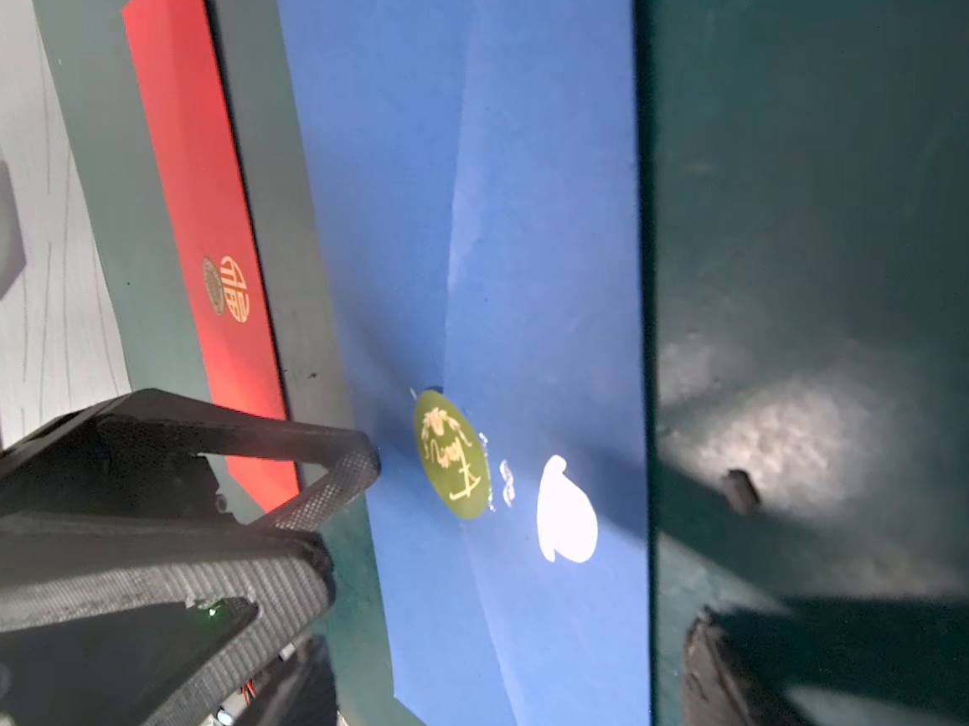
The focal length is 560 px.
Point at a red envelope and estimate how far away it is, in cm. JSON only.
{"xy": [168, 27], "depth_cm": 21.6}
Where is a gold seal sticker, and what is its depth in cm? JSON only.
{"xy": [453, 455], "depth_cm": 13.8}
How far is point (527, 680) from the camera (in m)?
0.138
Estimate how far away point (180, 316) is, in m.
0.315
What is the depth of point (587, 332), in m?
0.097
